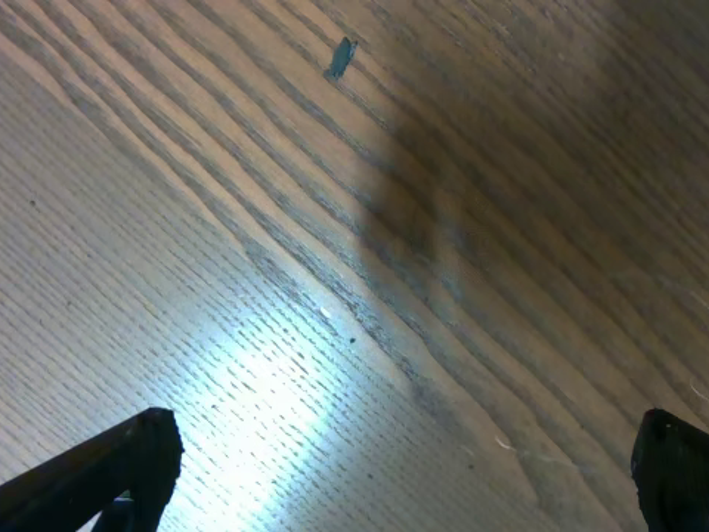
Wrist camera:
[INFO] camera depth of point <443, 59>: 16 cm
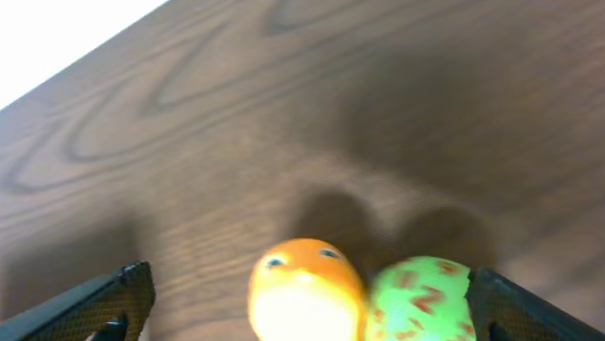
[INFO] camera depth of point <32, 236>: 33 cm
